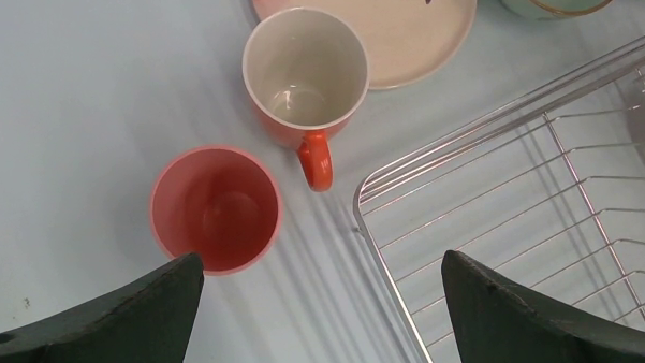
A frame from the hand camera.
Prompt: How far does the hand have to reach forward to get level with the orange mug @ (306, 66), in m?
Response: 0.221

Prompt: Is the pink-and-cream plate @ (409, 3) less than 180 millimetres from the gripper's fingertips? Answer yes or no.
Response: no

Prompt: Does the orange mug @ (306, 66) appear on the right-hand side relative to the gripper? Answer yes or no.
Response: no

